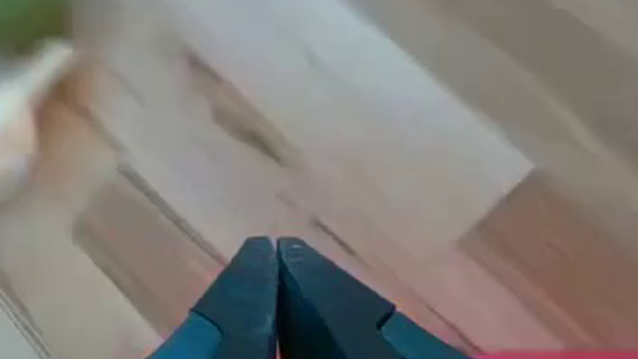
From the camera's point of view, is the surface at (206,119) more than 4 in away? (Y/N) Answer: Y.
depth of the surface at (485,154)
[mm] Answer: 178
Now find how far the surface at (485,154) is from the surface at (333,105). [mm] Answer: 47
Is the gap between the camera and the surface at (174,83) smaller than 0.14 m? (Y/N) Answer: N.
